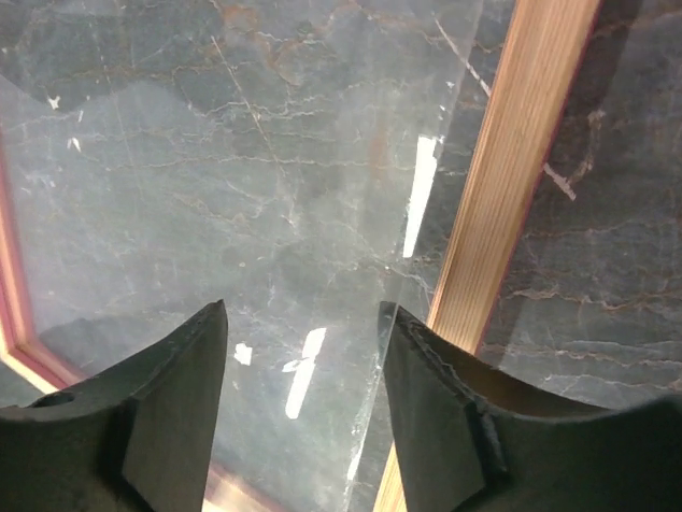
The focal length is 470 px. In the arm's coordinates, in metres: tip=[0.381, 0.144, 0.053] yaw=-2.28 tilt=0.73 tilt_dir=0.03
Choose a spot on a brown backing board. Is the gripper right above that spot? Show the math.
Brown backing board: pixel (552, 24)
Going straight down, the gripper lands at: (361, 267)
Gap right in the picture ~ 0.055 m
Gap up in the picture ~ 0.083 m
Picture right, in the arm's axes = (cos(yaw), sin(yaw)) = (cos(-2.28), sin(-2.28)) = (-0.651, -0.759)
Picture up, in the arm's axes = (-sin(yaw), cos(yaw)) = (0.759, -0.651)
Move = gap right * picture right + gap up * picture up = 0.055 * (-0.651, -0.759) + 0.083 * (0.759, -0.651) = (0.027, -0.096) m
Target = tip + move = (0.381, 0.144) + (0.027, -0.096) = (0.408, 0.048) m
Length of the move = sqrt(0.027**2 + (-0.096)**2) = 0.100 m
Lined up (within 0.02 m)? 0.100 >= 0.02, so no
